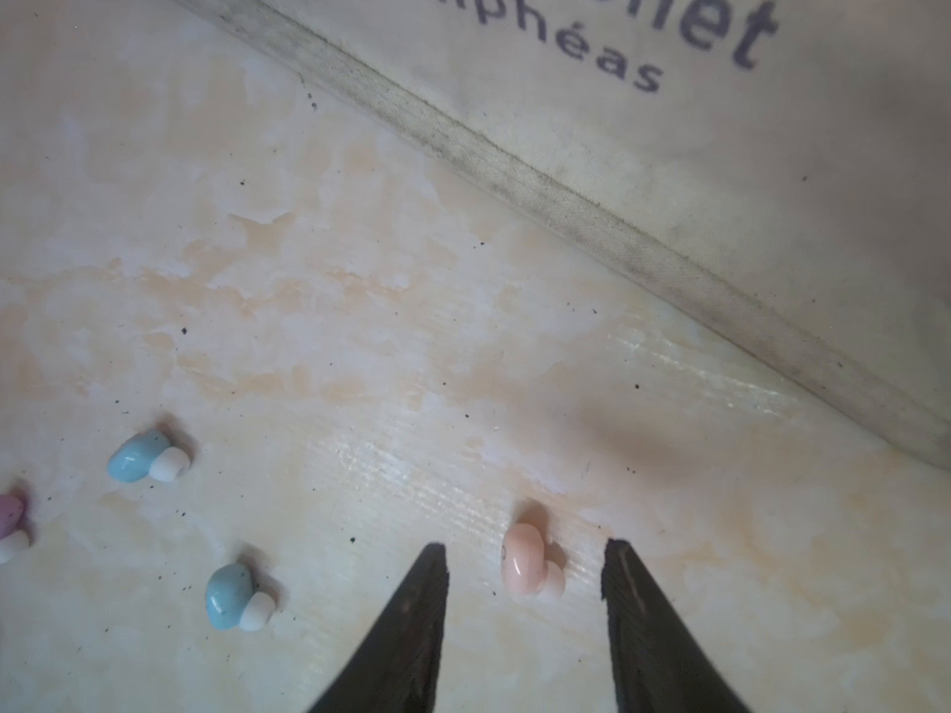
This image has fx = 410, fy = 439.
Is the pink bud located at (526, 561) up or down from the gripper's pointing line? down
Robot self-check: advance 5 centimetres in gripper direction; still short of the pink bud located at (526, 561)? no
